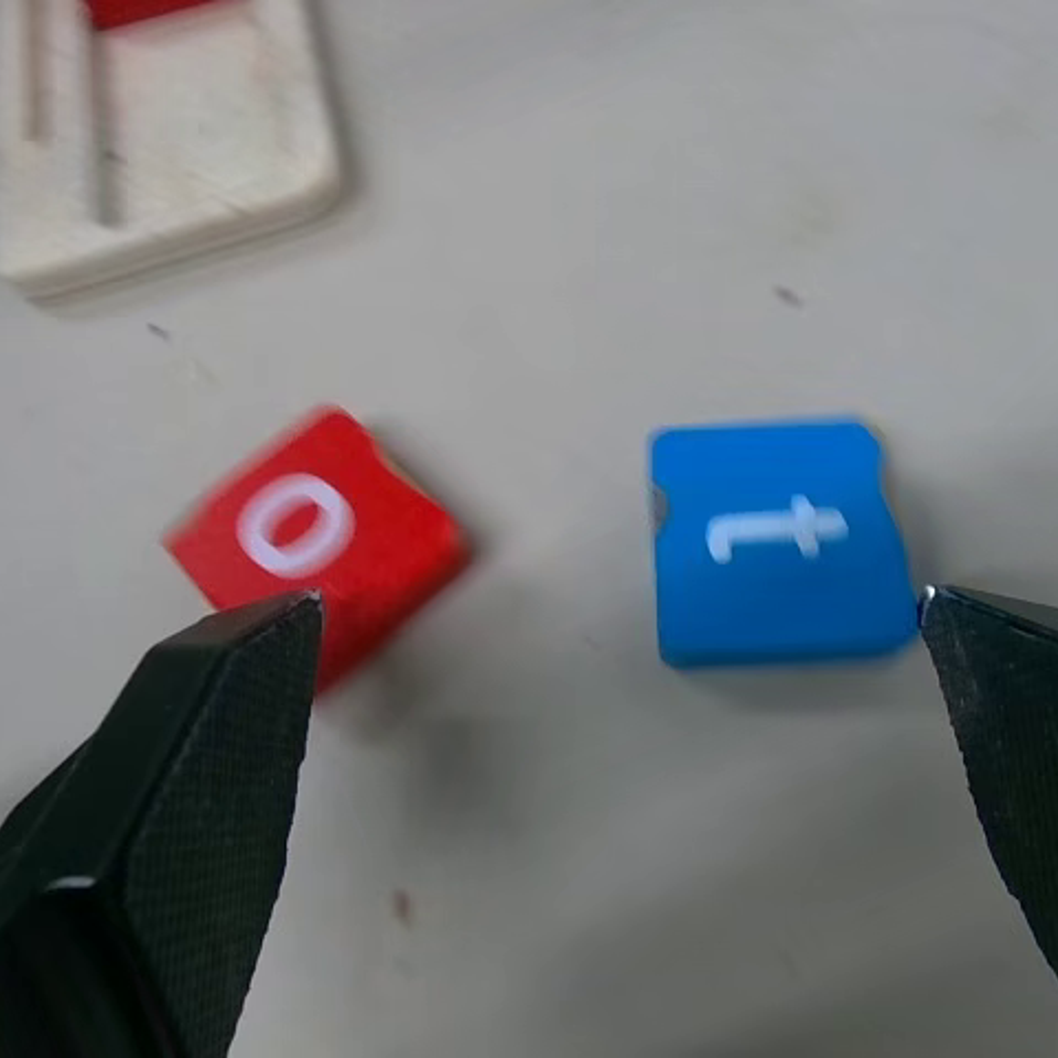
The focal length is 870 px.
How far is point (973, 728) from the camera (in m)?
0.089
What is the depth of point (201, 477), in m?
0.140
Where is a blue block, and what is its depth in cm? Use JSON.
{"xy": [779, 545], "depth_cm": 11.0}
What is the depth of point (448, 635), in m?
0.124
